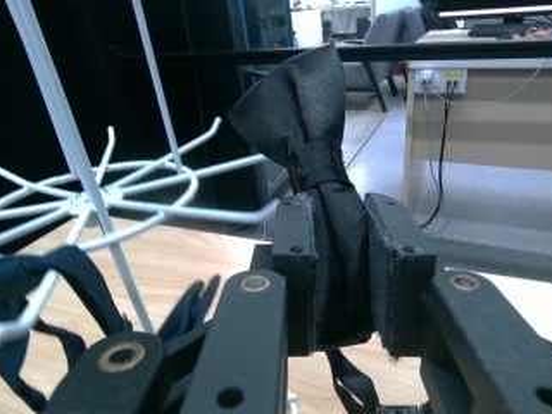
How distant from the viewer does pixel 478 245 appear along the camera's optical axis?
147.4cm

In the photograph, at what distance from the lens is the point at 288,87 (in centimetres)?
13.0

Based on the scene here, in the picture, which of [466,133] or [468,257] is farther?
[468,257]

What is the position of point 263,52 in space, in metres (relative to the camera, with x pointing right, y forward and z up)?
(-0.036, 1.115, 0.457)

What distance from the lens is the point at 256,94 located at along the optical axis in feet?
0.441

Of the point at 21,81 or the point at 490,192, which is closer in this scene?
the point at 21,81

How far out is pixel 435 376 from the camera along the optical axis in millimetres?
71

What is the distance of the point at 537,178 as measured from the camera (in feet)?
6.114

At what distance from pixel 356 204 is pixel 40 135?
1.370m

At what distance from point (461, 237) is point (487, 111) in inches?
22.04

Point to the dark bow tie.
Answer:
[83, 278]

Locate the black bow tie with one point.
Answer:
(323, 130)

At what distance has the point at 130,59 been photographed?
1310mm

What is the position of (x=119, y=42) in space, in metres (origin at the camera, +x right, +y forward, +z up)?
(-0.522, 1.304, 0.555)

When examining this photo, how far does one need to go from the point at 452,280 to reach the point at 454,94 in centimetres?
137.0

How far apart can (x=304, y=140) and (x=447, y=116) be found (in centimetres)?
134.8

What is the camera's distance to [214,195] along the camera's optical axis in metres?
1.639

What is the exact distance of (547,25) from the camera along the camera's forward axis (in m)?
1.365
